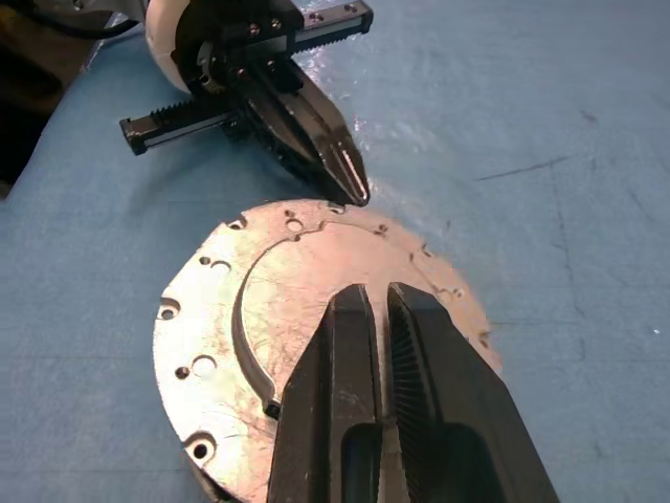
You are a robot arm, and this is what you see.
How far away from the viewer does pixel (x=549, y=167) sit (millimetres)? About 224 millimetres.
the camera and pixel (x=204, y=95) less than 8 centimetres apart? No.
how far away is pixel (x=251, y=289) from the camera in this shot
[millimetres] About 105 millimetres.
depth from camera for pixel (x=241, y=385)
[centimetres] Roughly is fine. About 9 centimetres.
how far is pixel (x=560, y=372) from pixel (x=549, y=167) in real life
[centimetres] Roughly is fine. About 12 centimetres.
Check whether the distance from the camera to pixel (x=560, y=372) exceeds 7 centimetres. Yes.
